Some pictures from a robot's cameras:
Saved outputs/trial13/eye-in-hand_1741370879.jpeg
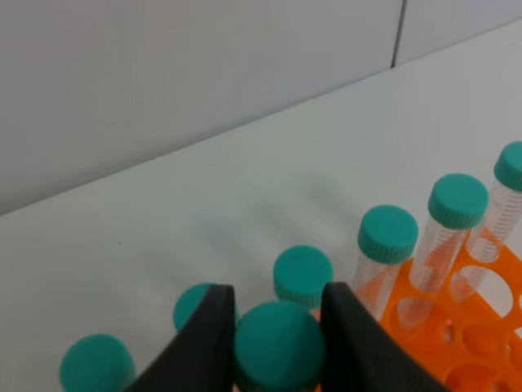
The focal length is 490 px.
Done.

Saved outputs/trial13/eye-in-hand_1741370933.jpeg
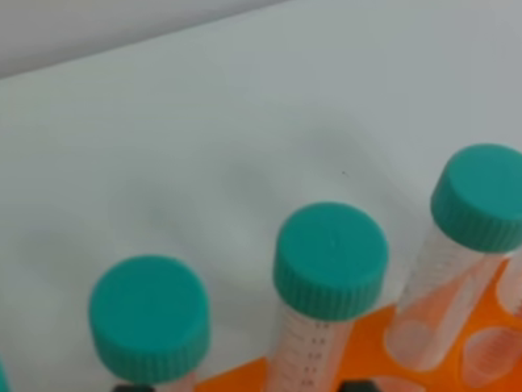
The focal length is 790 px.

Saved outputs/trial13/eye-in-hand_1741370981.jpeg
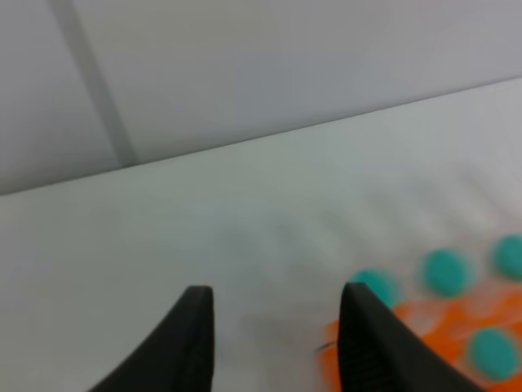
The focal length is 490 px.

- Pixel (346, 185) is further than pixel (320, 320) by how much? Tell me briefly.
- 2.7 inches more distance.
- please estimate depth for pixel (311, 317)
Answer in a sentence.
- The depth is 12.5 inches.
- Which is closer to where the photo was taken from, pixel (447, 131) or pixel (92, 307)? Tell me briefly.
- Pixel (92, 307), I think.
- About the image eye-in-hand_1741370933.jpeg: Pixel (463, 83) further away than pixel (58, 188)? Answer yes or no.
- yes
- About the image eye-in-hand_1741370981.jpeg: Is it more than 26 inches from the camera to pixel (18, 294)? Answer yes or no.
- no
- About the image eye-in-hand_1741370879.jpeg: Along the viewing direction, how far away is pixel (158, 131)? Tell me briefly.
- 14.2 inches from the camera.
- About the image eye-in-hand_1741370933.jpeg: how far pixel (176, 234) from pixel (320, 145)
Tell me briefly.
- Best guess: 2.9 inches.
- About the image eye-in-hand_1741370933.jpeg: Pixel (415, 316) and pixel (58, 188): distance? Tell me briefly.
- Somewhere around 6.2 inches.
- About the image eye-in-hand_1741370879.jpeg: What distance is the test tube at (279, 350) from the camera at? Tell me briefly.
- About 4.3 inches from the camera.
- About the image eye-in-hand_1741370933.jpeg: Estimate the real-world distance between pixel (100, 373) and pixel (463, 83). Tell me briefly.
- approx 8.1 inches
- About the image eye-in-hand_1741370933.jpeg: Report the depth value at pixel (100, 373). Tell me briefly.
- 9.6 inches from the camera.
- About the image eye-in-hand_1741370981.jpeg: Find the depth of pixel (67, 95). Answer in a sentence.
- I'd say 13.2 inches.
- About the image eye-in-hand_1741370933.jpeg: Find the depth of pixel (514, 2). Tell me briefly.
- Roughly 15.7 inches.
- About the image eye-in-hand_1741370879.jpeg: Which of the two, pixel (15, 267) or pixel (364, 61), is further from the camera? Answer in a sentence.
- The farther one is pixel (364, 61).
